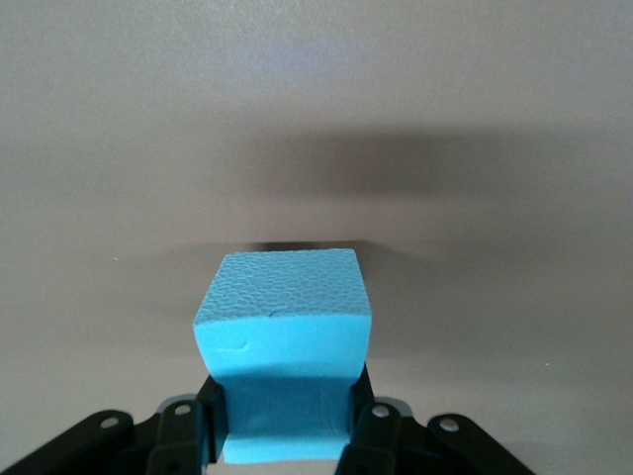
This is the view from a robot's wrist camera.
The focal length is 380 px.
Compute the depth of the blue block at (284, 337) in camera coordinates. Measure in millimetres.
Approximately 129 millimetres.
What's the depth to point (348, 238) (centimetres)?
Looks like 20.3 centimetres.
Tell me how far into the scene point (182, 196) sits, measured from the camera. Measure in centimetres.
I'd say 19.8 centimetres.
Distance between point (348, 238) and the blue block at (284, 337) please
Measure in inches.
I'd say 3.4 inches.
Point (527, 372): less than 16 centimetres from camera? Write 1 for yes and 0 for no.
0
